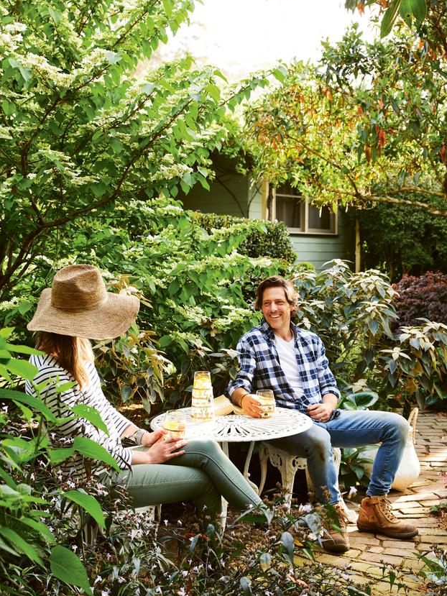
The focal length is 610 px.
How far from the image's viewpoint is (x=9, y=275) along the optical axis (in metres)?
3.90

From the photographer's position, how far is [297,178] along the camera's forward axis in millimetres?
9699

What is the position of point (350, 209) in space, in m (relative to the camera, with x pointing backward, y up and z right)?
(-14.07, 2.05, 2.94)

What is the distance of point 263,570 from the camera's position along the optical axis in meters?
1.85

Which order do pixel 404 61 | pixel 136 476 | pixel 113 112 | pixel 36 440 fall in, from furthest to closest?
pixel 404 61 → pixel 113 112 → pixel 136 476 → pixel 36 440

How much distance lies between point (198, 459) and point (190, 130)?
67.7 inches

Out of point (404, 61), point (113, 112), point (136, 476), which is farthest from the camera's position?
point (404, 61)

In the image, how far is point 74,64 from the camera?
358cm

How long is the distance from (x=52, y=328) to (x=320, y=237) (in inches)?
468

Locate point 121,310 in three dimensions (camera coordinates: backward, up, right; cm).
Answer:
(-296, -6, -50)

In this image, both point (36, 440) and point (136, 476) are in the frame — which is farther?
point (136, 476)

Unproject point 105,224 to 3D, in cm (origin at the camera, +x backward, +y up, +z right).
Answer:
(-425, 51, -83)

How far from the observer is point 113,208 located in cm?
371

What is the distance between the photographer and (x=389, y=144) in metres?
6.98

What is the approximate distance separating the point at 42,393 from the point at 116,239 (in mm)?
1729

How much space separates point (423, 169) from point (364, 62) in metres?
1.45

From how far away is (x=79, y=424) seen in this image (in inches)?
101

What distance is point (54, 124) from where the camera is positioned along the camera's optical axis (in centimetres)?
337

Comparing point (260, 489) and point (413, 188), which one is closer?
point (260, 489)

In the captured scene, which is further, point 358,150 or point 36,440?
point 358,150

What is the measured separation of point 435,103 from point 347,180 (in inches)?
91.0

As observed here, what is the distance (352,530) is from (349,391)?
5.00 feet

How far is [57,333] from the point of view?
106 inches
